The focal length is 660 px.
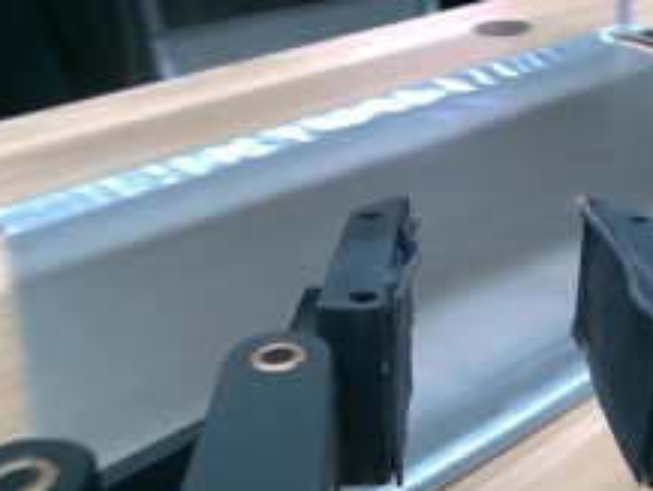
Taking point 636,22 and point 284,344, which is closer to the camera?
point 284,344

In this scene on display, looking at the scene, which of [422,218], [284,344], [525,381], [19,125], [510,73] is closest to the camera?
[284,344]

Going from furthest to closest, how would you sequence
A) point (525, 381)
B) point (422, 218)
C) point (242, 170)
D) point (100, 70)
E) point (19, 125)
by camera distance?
1. point (100, 70)
2. point (19, 125)
3. point (242, 170)
4. point (422, 218)
5. point (525, 381)

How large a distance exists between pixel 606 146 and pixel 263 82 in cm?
27.1

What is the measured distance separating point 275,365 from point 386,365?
14 mm

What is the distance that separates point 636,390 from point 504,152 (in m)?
0.294

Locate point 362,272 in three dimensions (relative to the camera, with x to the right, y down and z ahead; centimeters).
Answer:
(0.5, 0.3, 8.4)

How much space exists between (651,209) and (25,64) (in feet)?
4.895

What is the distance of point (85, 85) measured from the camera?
70.95 inches

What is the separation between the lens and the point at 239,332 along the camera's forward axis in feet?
0.873

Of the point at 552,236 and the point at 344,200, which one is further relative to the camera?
the point at 344,200

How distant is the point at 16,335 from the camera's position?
0.288 metres

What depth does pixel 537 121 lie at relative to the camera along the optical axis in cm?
38.4

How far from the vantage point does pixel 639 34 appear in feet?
1.595

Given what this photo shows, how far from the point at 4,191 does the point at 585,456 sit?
1.150 feet

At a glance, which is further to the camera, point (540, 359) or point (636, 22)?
point (636, 22)

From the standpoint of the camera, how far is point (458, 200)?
32.1 centimetres

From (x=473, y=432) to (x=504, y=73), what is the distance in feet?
1.056

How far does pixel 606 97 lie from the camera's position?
1.300 ft

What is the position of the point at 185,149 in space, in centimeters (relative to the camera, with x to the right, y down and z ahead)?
(-8.5, -6.0, 42.3)

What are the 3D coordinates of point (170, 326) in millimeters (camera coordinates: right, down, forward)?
(-61, 32, 276)

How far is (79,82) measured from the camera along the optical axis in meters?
1.800

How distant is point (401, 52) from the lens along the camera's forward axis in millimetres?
528
